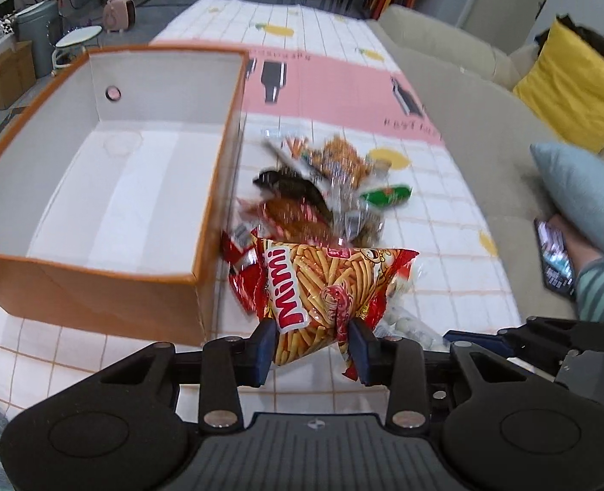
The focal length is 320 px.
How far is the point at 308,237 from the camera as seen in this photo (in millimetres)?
270

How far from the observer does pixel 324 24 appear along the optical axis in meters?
0.78

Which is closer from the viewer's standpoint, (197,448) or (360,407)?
(197,448)

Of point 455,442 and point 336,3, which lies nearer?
point 455,442

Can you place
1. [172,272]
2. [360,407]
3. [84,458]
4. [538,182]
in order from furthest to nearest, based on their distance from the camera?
[538,182], [172,272], [360,407], [84,458]

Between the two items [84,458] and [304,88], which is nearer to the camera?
[84,458]

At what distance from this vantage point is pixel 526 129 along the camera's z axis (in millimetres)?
679

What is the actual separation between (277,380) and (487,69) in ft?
4.06

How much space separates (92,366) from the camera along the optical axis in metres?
0.20

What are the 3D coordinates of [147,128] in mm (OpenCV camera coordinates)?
(-204, -153, 367)

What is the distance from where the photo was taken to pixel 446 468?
44 mm

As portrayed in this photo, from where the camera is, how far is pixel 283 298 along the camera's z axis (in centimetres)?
14.5

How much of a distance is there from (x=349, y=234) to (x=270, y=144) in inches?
6.28

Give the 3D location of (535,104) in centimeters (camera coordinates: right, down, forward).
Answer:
(78.9, -49.0, 80.3)

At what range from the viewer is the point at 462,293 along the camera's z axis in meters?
0.32

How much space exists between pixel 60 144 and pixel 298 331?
341 millimetres

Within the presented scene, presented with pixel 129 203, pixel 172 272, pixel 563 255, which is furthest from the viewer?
pixel 563 255

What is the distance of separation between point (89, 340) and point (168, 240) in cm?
12.0

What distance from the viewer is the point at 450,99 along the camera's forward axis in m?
0.64

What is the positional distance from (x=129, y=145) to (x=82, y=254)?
0.16 meters

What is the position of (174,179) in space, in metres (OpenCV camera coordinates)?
(-0.140, -0.072, 0.328)

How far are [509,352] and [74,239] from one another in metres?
0.39

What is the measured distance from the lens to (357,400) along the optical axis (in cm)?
23.8
